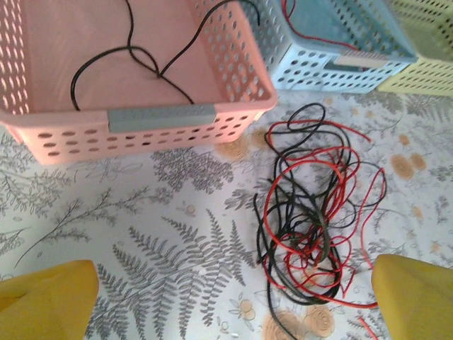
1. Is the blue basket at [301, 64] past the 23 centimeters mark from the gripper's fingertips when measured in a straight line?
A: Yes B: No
A: Yes
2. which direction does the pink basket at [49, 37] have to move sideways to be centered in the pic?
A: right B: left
A: right
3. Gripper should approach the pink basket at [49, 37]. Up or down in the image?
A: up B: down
A: up
